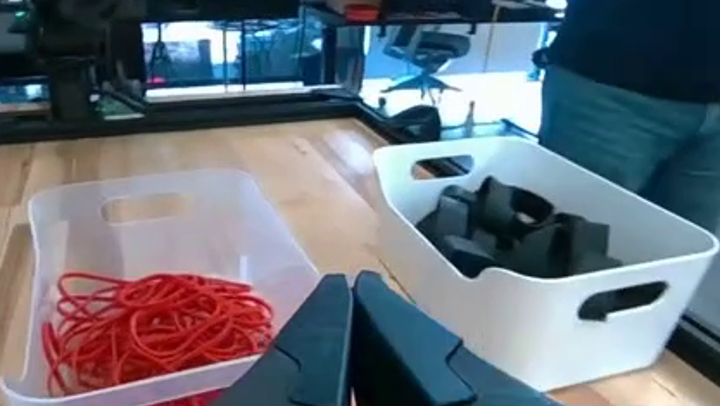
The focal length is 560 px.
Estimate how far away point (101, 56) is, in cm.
64.9
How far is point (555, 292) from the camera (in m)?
0.273
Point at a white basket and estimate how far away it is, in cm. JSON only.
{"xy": [508, 311], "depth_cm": 28.6}
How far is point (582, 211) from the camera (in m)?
0.398
